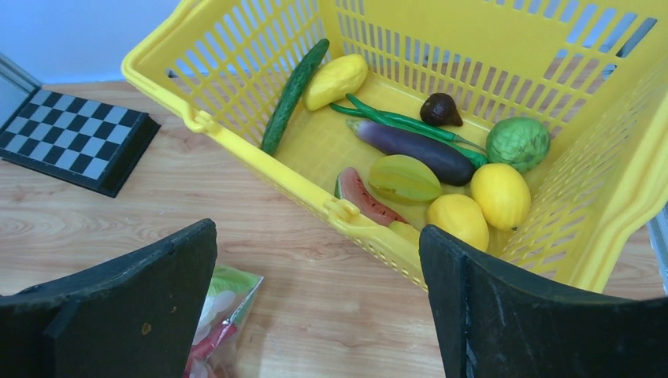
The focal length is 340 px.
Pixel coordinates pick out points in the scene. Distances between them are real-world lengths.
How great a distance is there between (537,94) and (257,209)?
1.398 feet

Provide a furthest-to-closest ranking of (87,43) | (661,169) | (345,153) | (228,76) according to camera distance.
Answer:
(87,43)
(345,153)
(228,76)
(661,169)

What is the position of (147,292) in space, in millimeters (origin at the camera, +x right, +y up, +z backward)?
(-51, -29, -94)

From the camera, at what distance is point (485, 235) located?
0.392m

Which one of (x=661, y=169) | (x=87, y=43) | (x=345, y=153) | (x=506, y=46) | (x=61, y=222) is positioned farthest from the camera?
(x=87, y=43)

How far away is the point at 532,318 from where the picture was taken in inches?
2.52

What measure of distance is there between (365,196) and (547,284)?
1.251ft

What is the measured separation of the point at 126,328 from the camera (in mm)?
84

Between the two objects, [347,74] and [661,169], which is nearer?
[661,169]

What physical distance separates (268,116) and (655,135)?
0.437 metres

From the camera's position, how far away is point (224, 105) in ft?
1.511

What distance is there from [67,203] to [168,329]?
2.127 feet

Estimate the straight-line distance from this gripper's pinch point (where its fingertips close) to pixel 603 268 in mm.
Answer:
162

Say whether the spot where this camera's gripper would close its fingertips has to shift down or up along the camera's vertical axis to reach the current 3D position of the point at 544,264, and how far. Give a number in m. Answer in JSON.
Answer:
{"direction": "down", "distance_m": 0.039}

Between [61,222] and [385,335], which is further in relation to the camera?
[61,222]

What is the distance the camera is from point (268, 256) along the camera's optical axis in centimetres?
48.4

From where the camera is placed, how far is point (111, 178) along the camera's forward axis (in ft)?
1.866

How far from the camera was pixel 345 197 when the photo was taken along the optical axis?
1.475 feet

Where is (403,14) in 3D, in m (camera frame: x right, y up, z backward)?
(0.096, 0.228, -0.443)

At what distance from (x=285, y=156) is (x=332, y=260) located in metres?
0.181

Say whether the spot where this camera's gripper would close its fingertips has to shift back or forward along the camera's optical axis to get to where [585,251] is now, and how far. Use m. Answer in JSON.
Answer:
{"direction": "forward", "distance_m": 0.045}

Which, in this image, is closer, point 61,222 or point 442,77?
point 442,77

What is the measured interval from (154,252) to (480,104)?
1.634 ft

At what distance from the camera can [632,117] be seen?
265mm

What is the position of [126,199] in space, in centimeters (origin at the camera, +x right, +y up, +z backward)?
(-35.1, -2.1, -57.7)

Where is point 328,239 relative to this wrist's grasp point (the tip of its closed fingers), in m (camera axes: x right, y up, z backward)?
(0.003, -0.055, -0.330)

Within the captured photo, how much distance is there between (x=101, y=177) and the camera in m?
0.559
